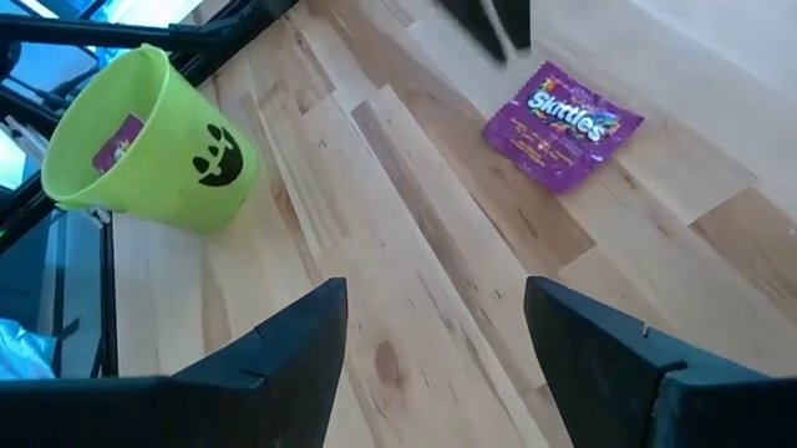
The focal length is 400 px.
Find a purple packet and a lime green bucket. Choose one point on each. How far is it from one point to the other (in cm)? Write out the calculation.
Purple packet: at (557, 130), depth ≈ 27.5 cm
Lime green bucket: at (178, 182), depth ≈ 33.2 cm
Gap in the image plane ≈ 29.3 cm
Depth gap = 33.2 - 27.5 = 5.7 cm
Straight-line distance = sqrt(gap in the image plane^2 + depth gap^2) = sqrt(29.3^2 + 5.7^2) = 29.8 cm
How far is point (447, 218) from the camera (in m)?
0.291
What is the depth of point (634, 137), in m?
0.257
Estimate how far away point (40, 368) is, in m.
1.763
